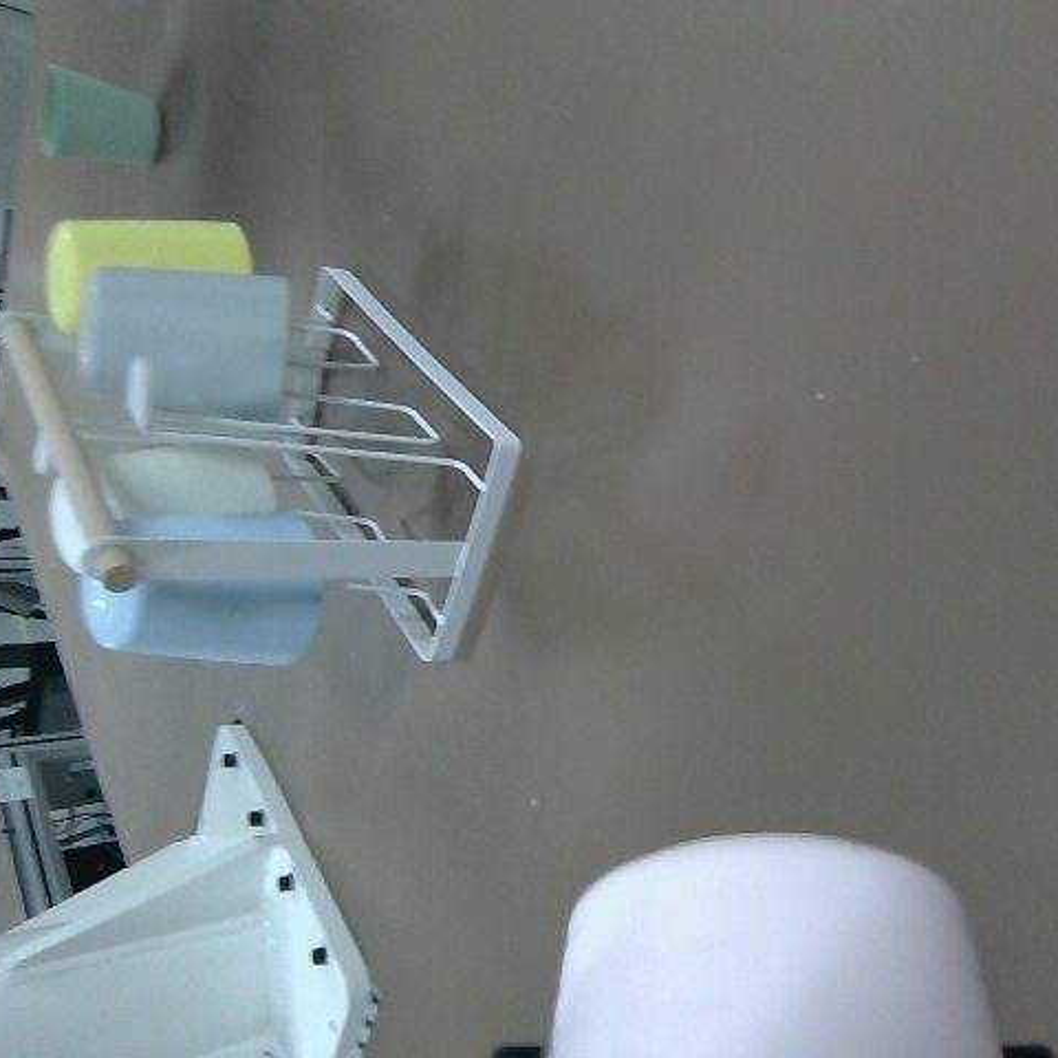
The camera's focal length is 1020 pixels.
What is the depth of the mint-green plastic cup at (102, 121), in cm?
85.7
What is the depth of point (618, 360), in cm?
43.3
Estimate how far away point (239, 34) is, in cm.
76.9
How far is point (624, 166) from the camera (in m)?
0.430
